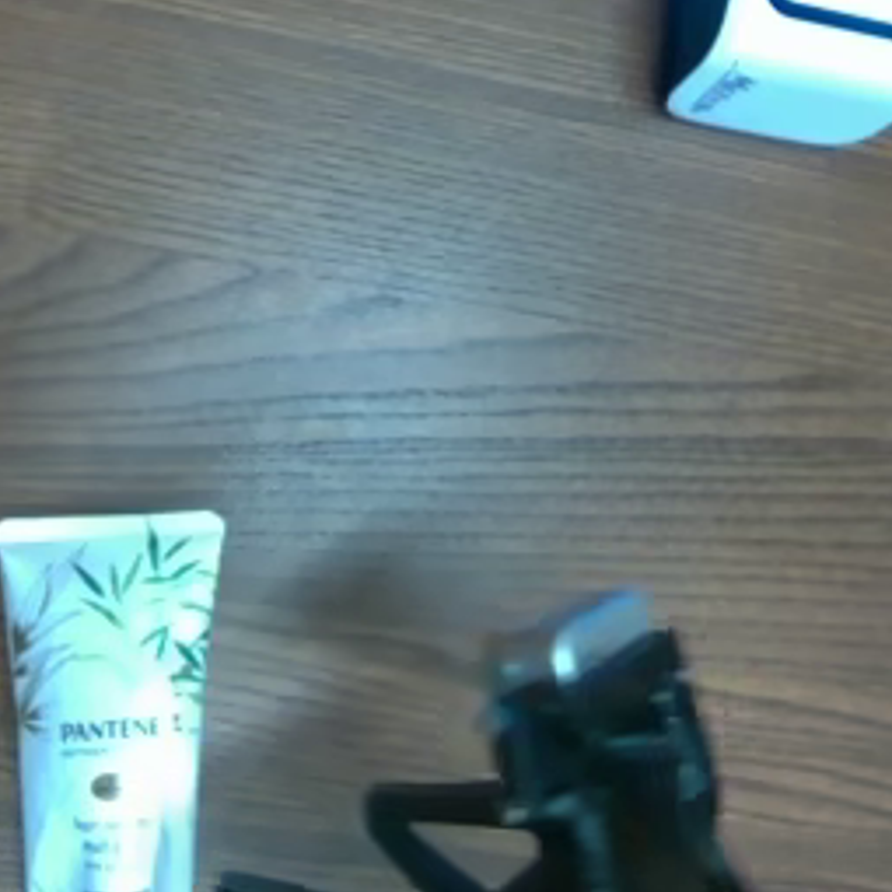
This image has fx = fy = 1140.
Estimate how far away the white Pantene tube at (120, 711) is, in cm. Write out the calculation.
True size ≈ 6.2 cm
Opposite edges: (15, 711), (204, 711)
Size in the image = 204 − 15 = 189 px
Distance = focal length × true size ÷ size in the image = 1140 × 6.2 ÷ 189 = 37.4 cm
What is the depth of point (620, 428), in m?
0.437
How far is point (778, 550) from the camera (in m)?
0.442
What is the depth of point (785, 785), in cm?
42.9
